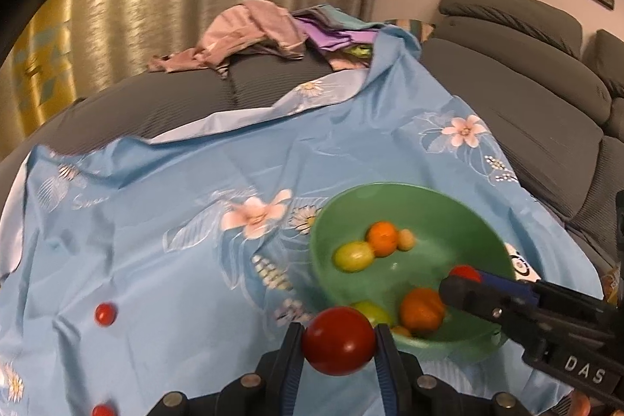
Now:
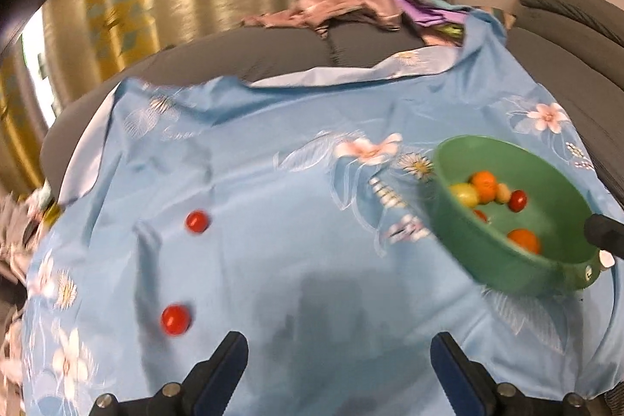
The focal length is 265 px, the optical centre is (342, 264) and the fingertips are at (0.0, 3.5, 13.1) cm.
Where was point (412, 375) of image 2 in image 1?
out of view
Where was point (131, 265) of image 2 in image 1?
[58, 363]
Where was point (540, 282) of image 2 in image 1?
[436, 353]
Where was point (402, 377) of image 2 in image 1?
out of view
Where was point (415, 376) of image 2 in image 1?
out of view
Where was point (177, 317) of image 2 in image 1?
out of view
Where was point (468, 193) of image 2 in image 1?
[361, 252]
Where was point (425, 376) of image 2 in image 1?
out of view
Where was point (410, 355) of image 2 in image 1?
out of view
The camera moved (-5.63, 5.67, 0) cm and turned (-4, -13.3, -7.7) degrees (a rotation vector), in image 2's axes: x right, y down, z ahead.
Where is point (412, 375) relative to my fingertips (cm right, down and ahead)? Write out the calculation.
In image 1: out of view, so can't triangulate
Estimated depth: about 17.6 cm
Right of the camera: about 5.1 cm
Down from the camera: about 8.0 cm
Offset = (right, down, depth) - fingertips = (5.1, 8.0, 17.6) - (0.0, 3.5, 13.1) = (5.1, 4.5, 4.5) cm
Is that point where the fingertips would close? no
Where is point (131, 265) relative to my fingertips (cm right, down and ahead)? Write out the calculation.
In image 1: (58, 363)
Lens distortion: too large to triangulate
Estimated depth: about 21.7 cm
Right of the camera: about -22.6 cm
Down from the camera: about 0.1 cm
Offset = (right, down, depth) - fingertips = (-22.6, 0.1, 21.7) - (0.0, 3.5, 13.1) = (-22.6, -3.4, 8.6) cm
Is that point where the fingertips would close? no
